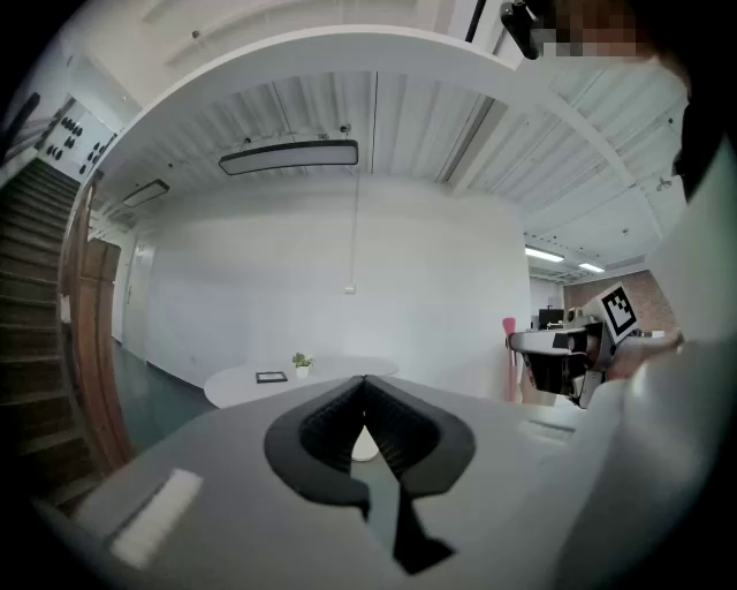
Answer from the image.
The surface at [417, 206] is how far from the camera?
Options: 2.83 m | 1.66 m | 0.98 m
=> 1.66 m
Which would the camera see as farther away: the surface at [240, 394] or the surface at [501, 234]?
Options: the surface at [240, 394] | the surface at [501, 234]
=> the surface at [501, 234]
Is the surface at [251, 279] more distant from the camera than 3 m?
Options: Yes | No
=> No
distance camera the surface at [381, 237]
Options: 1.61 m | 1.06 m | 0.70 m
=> 1.61 m
